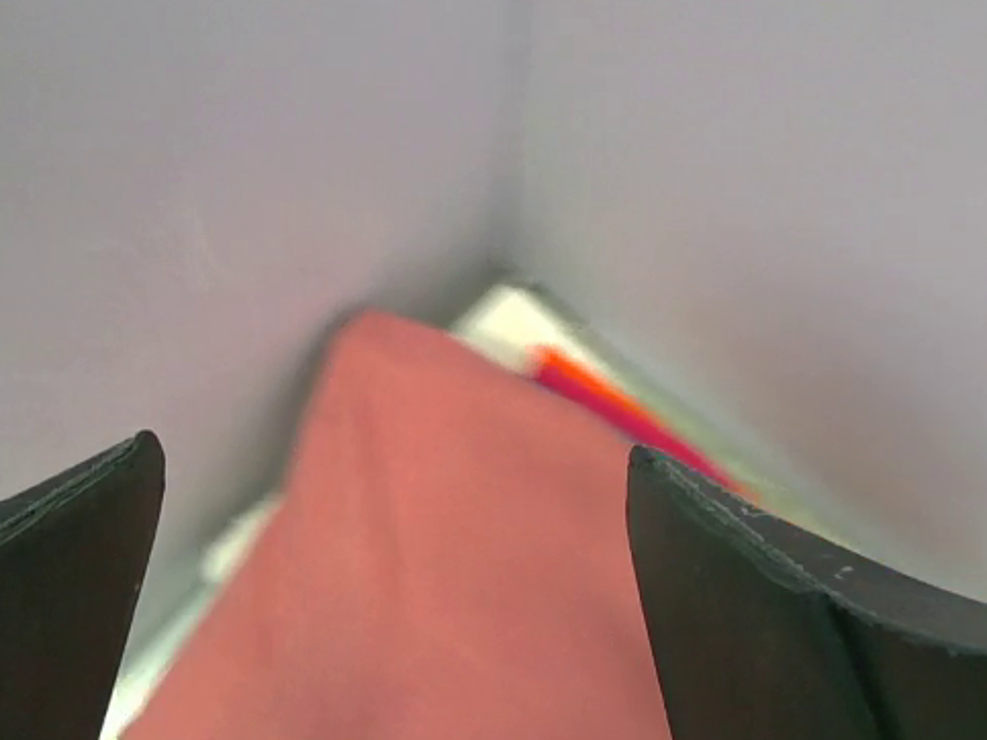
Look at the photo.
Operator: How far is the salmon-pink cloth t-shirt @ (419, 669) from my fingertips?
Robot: approximately 0.178 m
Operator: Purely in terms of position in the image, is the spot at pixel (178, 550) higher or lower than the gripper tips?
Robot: lower
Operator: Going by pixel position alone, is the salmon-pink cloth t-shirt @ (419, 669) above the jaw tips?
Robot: no
